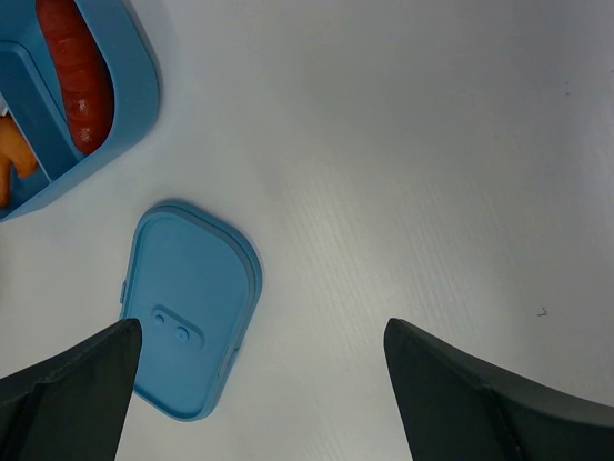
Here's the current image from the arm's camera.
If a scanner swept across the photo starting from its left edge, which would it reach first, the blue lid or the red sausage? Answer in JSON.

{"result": "the red sausage"}

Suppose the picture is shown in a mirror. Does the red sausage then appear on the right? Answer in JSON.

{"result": "yes"}

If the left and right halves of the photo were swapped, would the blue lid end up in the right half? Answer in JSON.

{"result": "yes"}

